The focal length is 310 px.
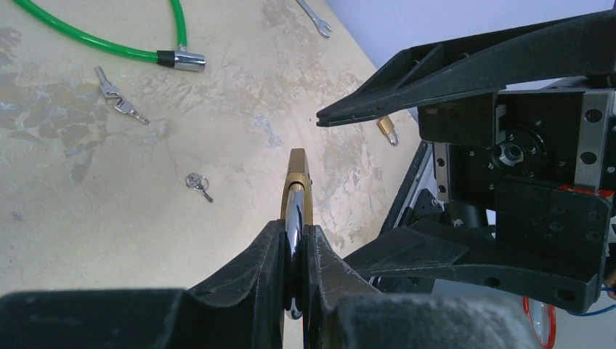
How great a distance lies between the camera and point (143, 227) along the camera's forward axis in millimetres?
342

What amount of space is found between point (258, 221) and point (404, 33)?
52.0cm

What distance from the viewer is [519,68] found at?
133mm

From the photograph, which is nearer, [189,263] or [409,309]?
[409,309]

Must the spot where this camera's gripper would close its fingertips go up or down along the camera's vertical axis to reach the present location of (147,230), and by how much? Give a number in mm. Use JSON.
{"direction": "down", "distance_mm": 36}

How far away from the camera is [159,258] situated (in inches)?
13.48

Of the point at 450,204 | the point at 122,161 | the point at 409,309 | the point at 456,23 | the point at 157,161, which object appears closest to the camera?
the point at 409,309

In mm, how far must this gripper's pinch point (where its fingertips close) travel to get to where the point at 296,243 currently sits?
35

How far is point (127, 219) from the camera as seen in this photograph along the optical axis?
0.33m

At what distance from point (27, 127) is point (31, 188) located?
0.204 ft

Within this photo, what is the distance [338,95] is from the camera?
0.60m

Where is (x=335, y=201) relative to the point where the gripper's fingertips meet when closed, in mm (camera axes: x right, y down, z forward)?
(46, 17, 372)

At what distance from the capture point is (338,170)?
54.5 cm

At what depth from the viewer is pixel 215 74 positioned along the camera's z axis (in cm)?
45.0

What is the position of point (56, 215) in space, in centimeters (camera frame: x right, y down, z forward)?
(-24.7, 3.8, 29.9)

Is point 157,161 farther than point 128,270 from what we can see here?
Yes

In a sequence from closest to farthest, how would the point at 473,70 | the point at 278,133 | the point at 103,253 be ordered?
the point at 473,70 → the point at 103,253 → the point at 278,133

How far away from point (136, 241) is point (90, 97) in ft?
0.55

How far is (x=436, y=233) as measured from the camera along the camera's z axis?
200 millimetres

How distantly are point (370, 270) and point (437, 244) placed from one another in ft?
0.15

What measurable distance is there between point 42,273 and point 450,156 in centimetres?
35.9

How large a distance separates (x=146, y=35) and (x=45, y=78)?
0.13 metres

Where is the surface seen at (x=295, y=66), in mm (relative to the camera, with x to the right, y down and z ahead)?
(-30, -193, 554)

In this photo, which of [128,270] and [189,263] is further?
[189,263]

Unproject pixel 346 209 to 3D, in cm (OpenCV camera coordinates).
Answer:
(5.9, 5.7, 53.0)

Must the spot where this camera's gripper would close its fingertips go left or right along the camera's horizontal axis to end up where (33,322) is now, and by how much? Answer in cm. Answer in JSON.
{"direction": "left", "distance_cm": 2.1}

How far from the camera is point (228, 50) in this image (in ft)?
1.56
